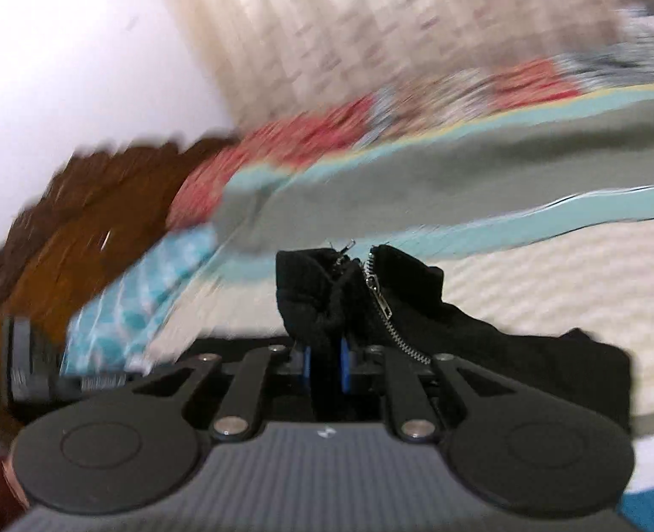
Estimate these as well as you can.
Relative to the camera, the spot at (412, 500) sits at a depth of 1.5 inches.
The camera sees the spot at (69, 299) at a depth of 29.6 inches.
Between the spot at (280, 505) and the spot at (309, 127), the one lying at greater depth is the spot at (309, 127).
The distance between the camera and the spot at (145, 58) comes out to 45.9 inches.
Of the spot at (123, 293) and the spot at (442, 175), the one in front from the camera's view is the spot at (442, 175).
